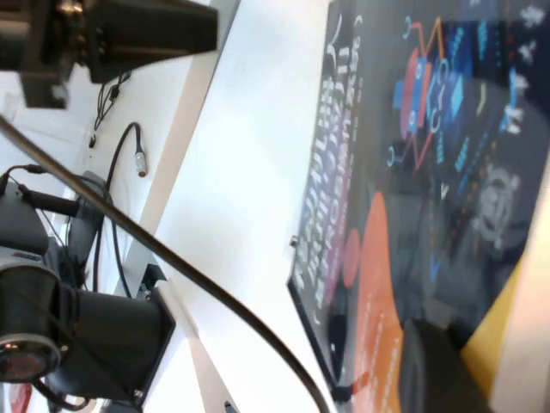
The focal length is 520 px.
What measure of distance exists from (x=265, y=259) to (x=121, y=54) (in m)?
0.191

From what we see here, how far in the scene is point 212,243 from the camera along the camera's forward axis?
49.0 centimetres

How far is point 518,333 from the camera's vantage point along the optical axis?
0.084 m

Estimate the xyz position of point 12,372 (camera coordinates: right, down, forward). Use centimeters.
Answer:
(-21.1, 12.5, 42.5)

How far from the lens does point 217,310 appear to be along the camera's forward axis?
45.1 cm

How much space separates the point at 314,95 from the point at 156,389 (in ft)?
1.014

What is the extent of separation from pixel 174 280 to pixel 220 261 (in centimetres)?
9.5

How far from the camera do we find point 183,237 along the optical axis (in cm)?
54.7

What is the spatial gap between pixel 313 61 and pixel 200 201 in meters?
0.189

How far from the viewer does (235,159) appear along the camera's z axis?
0.487 meters

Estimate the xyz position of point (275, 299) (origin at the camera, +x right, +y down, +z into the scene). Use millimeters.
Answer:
(2, 61, 385)

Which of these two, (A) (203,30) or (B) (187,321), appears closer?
(A) (203,30)

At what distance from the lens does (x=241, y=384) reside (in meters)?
0.397

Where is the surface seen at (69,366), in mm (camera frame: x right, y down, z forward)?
(-180, 132, 465)

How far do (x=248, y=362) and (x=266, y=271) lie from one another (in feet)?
0.229

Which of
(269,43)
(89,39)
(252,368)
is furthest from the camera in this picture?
(269,43)

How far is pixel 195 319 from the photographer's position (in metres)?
0.483

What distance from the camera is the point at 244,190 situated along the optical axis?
0.460 meters

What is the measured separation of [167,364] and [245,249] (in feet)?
0.475

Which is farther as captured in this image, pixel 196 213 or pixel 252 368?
pixel 196 213

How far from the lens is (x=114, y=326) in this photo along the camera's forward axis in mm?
483

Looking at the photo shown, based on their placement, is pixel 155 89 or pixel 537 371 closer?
pixel 537 371

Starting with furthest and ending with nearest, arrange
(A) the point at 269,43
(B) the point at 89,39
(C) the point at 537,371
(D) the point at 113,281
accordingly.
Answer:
(D) the point at 113,281 → (A) the point at 269,43 → (B) the point at 89,39 → (C) the point at 537,371
